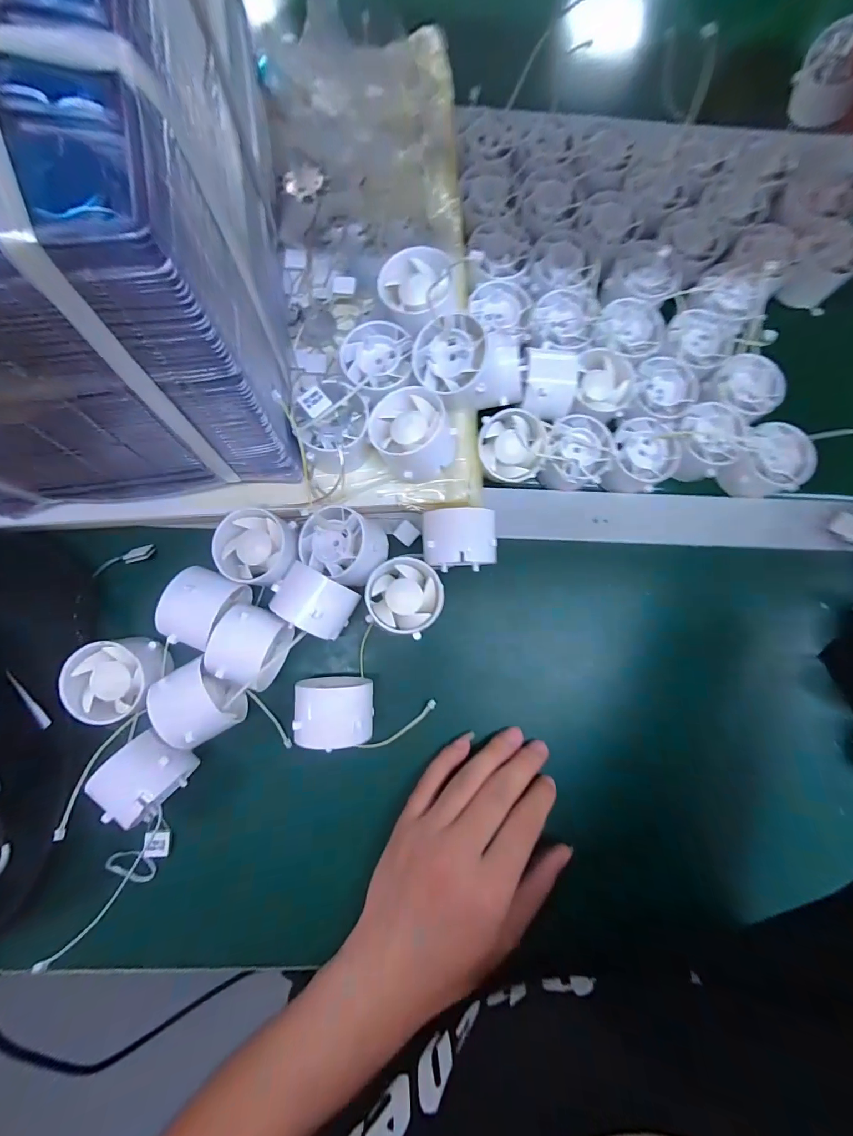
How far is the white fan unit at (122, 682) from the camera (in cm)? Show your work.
Opposite edges: (61, 670), (171, 670)
Physical size ≈ 7.2 cm
Size in pixels = 171 − 61 = 110 px
Focal length ≈ 420 px
Distance = focal length × physical size ÷ size in pixels = 420 × 7.2 ÷ 110 = 27.5 cm
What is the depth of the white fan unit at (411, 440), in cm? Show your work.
Opposite edges: (411, 385), (411, 483)
Physical size ≈ 6.6 cm
Size in pixels = 483 − 385 = 98 px
Distance = focal length × physical size ÷ size in pixels = 420 × 6.6 ÷ 98 = 28.3 cm
